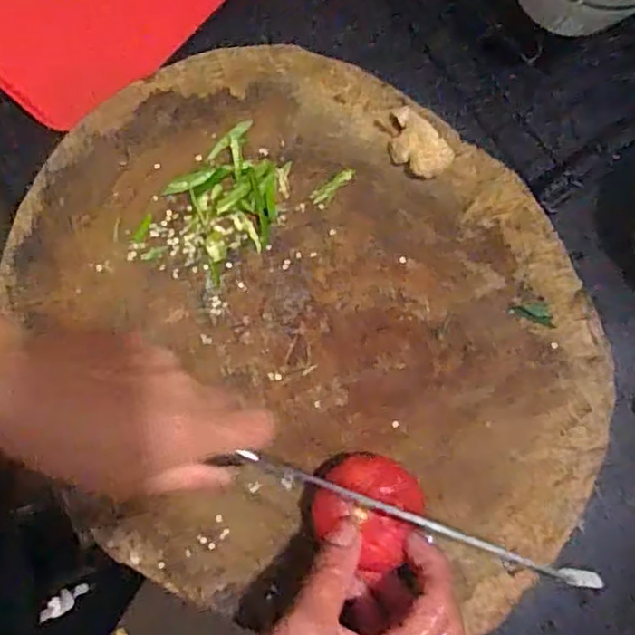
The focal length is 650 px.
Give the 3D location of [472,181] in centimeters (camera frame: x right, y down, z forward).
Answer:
(11.0, -9.7, 45.8)

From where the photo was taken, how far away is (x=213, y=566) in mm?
429

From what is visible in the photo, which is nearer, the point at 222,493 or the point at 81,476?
the point at 81,476

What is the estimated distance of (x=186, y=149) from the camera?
0.456 m

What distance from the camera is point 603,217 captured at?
532mm

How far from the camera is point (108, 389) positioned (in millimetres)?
309

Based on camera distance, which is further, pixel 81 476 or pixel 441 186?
pixel 441 186

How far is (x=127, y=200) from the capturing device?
1.485 ft

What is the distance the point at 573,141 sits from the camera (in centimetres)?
52.4

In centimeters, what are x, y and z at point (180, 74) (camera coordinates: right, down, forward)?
(-10.1, -18.0, 46.4)

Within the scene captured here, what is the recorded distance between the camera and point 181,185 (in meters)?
0.448

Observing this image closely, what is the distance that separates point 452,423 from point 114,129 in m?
0.314

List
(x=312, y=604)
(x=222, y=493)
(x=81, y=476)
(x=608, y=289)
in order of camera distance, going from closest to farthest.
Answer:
1. (x=81, y=476)
2. (x=312, y=604)
3. (x=222, y=493)
4. (x=608, y=289)

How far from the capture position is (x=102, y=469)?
31.5 centimetres

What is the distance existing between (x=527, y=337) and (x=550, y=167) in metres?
0.172

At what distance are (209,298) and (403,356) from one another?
138 mm

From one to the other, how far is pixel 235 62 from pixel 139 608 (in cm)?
37.4

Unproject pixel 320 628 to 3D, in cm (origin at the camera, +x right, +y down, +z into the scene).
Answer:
(0.1, 15.7, 34.6)

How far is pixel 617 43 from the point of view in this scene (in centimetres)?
48.1

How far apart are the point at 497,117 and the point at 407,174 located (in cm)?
13.3

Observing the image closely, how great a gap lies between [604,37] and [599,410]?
10.93 inches

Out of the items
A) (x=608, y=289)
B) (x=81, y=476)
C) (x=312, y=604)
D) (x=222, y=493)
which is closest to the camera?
(x=81, y=476)

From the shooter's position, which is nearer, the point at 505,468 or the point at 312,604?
the point at 312,604
